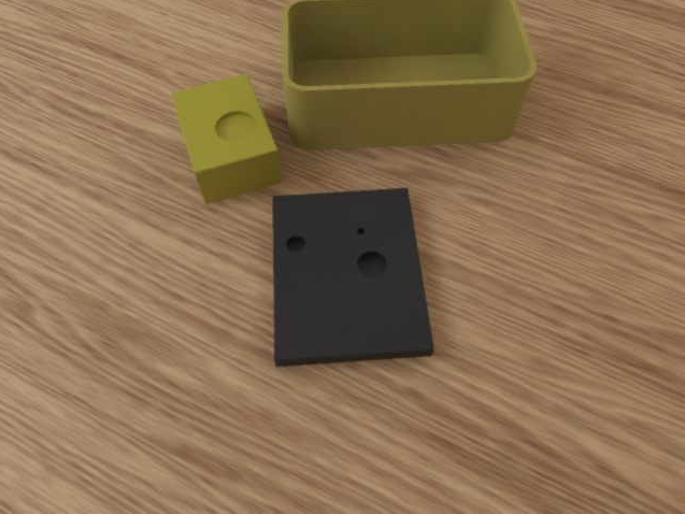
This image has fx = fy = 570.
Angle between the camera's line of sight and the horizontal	59°
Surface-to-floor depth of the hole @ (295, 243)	0.5 cm
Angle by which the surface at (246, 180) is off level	90°
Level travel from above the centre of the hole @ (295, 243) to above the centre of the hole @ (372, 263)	4.0 cm
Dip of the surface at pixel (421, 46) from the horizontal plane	90°
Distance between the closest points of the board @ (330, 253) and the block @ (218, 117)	1.3 cm
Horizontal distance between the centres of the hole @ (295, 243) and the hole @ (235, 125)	7.0 cm
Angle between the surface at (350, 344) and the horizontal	0°
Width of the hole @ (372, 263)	1.5 cm
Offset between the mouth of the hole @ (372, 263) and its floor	0.5 cm
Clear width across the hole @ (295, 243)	1.0 cm
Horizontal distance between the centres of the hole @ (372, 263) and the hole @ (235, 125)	10.3 cm
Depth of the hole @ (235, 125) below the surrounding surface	0.3 cm
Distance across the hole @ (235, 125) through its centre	2.2 cm
